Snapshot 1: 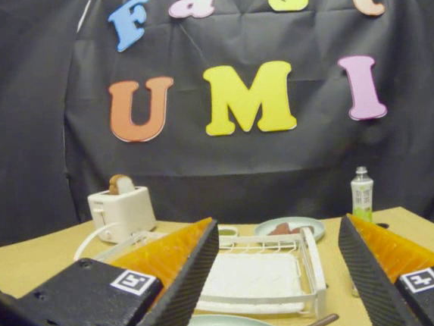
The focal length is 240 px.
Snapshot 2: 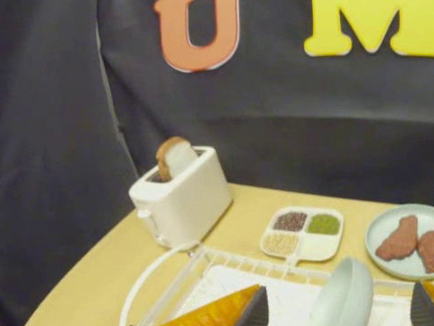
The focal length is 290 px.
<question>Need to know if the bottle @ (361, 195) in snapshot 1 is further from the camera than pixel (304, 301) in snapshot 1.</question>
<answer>yes</answer>
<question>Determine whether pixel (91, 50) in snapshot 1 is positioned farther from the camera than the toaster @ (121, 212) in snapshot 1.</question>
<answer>yes</answer>
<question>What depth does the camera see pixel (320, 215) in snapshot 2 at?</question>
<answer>The camera is 590 mm from pixel (320, 215) in snapshot 2.</answer>
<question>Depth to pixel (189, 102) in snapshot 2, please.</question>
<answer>I'd estimate 863 mm.</answer>
